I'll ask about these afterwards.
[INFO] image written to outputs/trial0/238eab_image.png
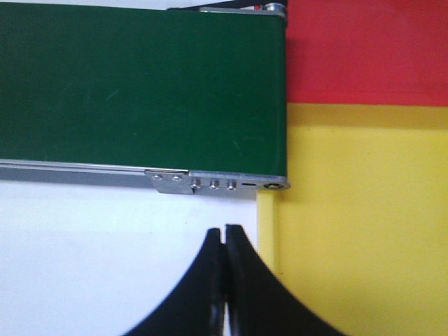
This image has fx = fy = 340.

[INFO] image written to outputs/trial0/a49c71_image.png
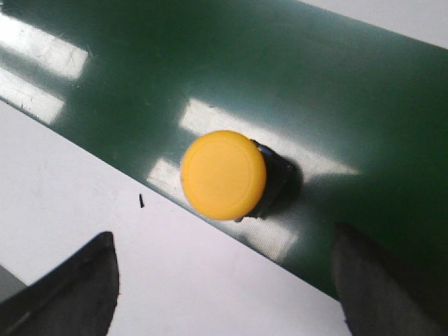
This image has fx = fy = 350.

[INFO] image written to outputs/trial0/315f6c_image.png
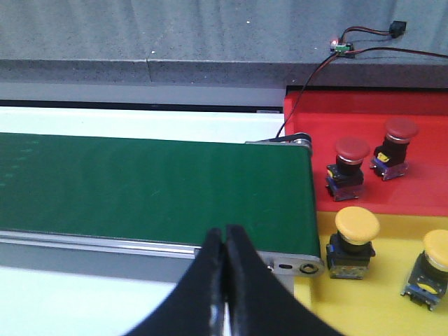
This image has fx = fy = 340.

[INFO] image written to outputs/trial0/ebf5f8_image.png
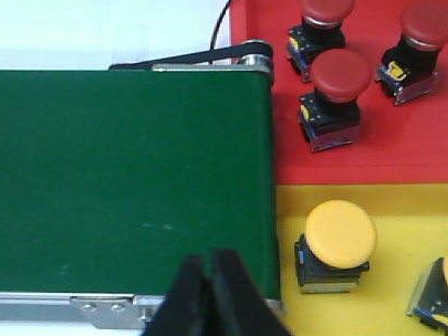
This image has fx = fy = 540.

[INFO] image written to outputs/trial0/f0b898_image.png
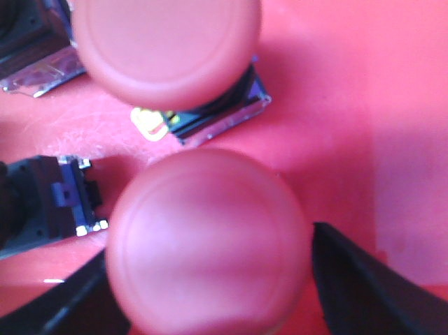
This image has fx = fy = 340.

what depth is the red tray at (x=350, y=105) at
About 13.8 cm.
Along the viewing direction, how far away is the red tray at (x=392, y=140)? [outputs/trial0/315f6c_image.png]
Its depth is about 42.2 cm.
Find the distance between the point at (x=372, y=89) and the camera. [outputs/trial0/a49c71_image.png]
Approximately 20.1 cm.
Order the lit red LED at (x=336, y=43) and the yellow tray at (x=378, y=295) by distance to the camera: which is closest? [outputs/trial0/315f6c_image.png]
The nearer one is the yellow tray.
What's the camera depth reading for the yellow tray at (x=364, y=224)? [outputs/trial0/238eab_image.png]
Close to 32.0 cm.
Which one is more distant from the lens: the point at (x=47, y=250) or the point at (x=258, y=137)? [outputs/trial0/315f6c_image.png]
The point at (x=258, y=137), I'd say.
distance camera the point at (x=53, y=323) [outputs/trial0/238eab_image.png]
Estimated at 29.3 cm.
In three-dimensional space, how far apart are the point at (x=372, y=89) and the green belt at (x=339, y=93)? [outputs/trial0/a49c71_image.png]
It comes to 1.8 cm.
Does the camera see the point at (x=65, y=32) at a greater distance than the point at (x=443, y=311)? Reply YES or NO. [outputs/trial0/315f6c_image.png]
YES
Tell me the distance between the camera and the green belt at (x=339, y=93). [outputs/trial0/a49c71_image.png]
Around 20.6 cm.
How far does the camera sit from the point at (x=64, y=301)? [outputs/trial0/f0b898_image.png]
I'd estimate 7.4 cm.
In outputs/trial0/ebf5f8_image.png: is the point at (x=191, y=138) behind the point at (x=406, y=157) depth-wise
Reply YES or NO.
NO
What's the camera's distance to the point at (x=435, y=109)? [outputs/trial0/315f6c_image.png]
That's 55.0 cm.
